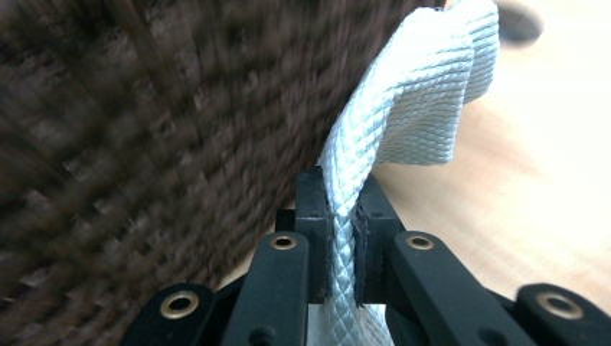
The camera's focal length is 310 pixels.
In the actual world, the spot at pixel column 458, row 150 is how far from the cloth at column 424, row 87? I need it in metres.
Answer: From the spot at pixel column 458, row 150 to the cloth at column 424, row 87 it is 0.098 meters.
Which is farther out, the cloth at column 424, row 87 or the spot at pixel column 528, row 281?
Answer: From the camera's viewpoint, the farther of the cloth at column 424, row 87 and the spot at pixel column 528, row 281 is the spot at pixel column 528, row 281.
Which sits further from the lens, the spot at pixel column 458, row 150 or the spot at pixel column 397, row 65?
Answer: Between the spot at pixel column 397, row 65 and the spot at pixel column 458, row 150, the one lying at greater depth is the spot at pixel column 458, row 150.
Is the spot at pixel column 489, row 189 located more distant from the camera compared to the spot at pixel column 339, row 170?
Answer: yes
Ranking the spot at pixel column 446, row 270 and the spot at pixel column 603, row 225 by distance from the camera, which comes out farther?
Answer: As for the spot at pixel column 446, row 270 and the spot at pixel column 603, row 225, the farther away is the spot at pixel column 603, row 225.
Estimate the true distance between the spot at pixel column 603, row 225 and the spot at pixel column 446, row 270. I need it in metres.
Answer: The spot at pixel column 603, row 225 and the spot at pixel column 446, row 270 sit about 0.147 meters from each other.
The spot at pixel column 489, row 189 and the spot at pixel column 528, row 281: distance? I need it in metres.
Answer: The segment joining the spot at pixel column 489, row 189 and the spot at pixel column 528, row 281 has a length of 0.046 meters.
